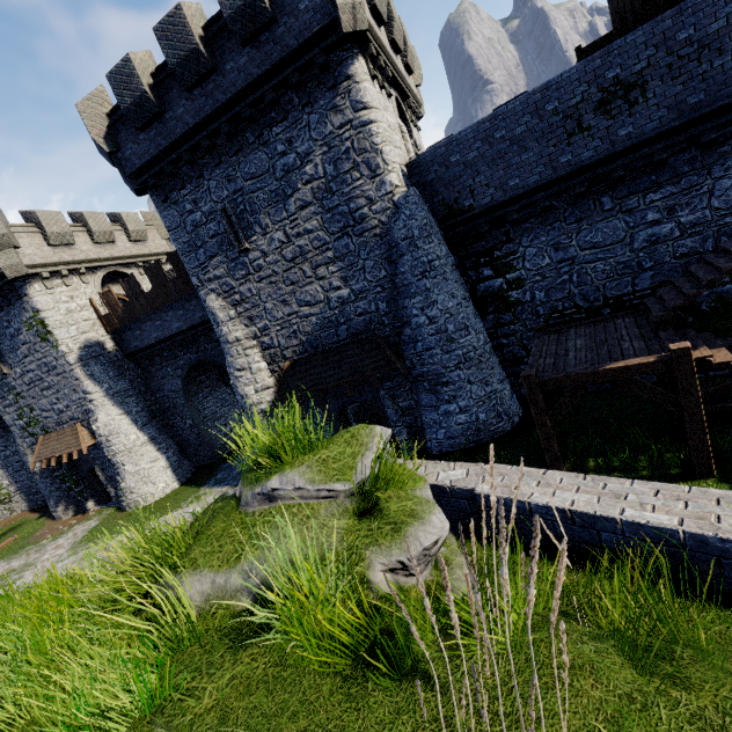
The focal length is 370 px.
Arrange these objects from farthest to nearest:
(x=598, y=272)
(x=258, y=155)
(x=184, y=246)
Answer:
(x=184, y=246), (x=258, y=155), (x=598, y=272)

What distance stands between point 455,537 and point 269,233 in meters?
13.0

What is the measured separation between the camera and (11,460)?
2827 centimetres

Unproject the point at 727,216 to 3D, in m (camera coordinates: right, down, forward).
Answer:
(10.11, -4.18, 10.35)

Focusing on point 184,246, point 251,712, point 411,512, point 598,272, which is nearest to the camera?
point 251,712

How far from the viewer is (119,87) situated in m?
12.9

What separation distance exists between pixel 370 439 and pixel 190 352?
20.4m

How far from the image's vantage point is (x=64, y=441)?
73.2 feet

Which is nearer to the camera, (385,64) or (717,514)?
(717,514)

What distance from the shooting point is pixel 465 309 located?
12.7 meters

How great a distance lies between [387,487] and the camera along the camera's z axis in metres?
4.13

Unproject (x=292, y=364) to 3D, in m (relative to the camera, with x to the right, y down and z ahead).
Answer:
(-3.09, -0.07, 15.59)

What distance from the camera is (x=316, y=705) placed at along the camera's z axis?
244cm

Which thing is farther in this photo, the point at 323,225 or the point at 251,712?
the point at 323,225

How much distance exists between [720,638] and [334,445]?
3340 millimetres

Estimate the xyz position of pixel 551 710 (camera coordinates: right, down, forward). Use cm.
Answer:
(101, 187, 200)

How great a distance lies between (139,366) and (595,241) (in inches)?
976

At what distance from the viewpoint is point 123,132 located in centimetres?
1400

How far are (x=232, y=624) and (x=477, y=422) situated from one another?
1097cm

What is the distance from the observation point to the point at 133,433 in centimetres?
2165

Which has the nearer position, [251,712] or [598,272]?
[251,712]

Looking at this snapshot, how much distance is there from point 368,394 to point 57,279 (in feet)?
62.8

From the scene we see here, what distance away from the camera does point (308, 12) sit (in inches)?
426
